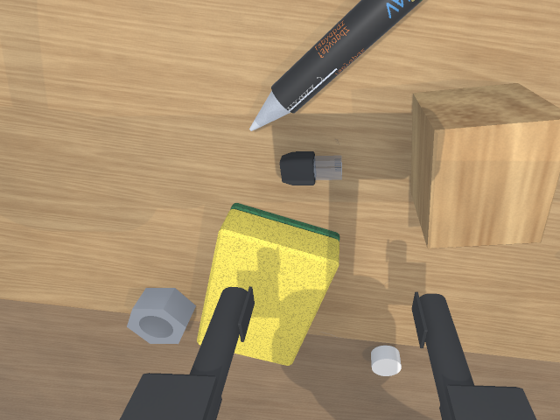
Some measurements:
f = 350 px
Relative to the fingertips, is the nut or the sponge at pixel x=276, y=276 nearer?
the sponge

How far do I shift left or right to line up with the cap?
4.2 cm to the right

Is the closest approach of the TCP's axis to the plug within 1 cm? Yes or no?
no

